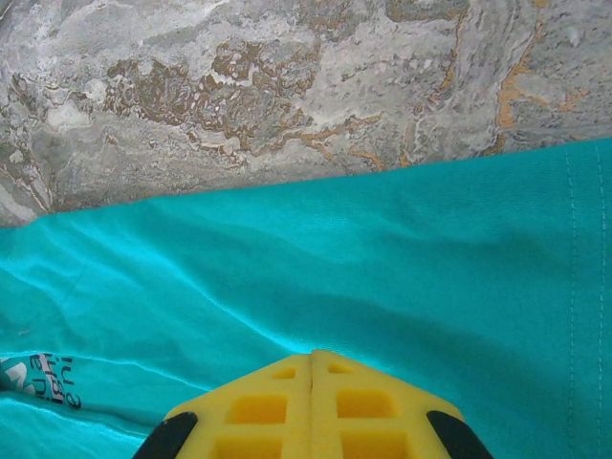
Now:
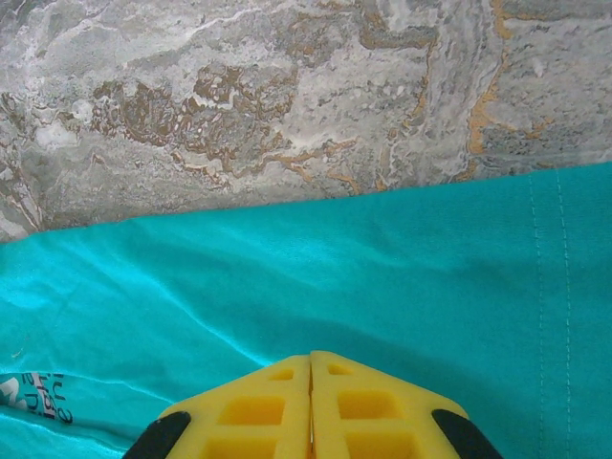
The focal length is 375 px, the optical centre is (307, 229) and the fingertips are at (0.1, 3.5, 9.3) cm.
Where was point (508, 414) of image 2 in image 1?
[537, 391]
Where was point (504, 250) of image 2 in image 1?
[537, 222]
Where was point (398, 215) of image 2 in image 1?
[426, 189]
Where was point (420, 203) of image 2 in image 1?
[449, 176]
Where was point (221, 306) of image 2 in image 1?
[237, 285]
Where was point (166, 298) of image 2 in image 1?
[180, 279]
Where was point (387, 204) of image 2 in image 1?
[414, 178]
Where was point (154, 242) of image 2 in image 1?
[168, 222]
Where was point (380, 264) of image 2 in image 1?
[404, 240]
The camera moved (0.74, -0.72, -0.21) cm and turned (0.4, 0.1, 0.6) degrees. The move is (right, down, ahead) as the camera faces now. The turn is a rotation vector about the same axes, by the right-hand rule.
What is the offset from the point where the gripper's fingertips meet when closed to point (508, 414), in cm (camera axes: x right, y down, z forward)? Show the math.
Same point in image 1: (537, 391)
Lens distortion: small
Corrected for the turn = (537, 391) rotated by (-0.4, -0.1, -0.6) degrees = (538, 392)
Parallax in x = 538 - 508 = 30 px
Pixels from centre = 538 - 307 = 231 px
Depth = (focal length * move right - pixels from centre * move ahead) / parallax = (375 * 0.74 - 231 * (-0.21)) / 30 = (277.5 - (-48.51)) / 30 = 326.01 / 30 = 10.9 cm
Right of the camera = (x - centre x) * depth / focal length = (508 - 307) * 10.9 / 375 = 5.8 cm
Down from the camera = (y - centre y) * depth / focal length = (414 - 229) * 10.9 / 375 = 5.4 cm
From the fingertips = (right, down, depth) - fingertips = (5.8, 5.4, 10.9) - (0.1, 3.5, 9.3) = (5.7, 1.9, 1.6) cm
Between the fingers? no
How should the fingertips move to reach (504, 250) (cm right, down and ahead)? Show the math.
Same point in image 1: (537, 222)
Lens distortion: small
Corrected for the turn = (537, 222) rotated by (-0.4, -0.1, -0.6) degrees = (536, 222)
Parallax in x = 536 - 504 = 32 px
Pixels from centre = 536 - 307 = 229 px
Depth = (focal length * move right - pixels from centre * move ahead) / parallax = (375 * 0.74 - 229 * (-0.21)) / 32 = (277.5 - (-48.09)) / 32 = 325.59 / 32 = 10.2 cm
Right of the camera = (x - centre x) * depth / focal length = (504 - 307) * 10.2 / 375 = 5.4 cm
Down from the camera = (y - centre y) * depth / focal length = (250 - 229) * 10.2 / 375 = 0.6 cm
From the fingertips = (right, down, depth) - fingertips = (5.4, 0.6, 10.2) - (0.1, 3.5, 9.3) = (5.3, -2.9, 0.9) cm
Between the fingers? no
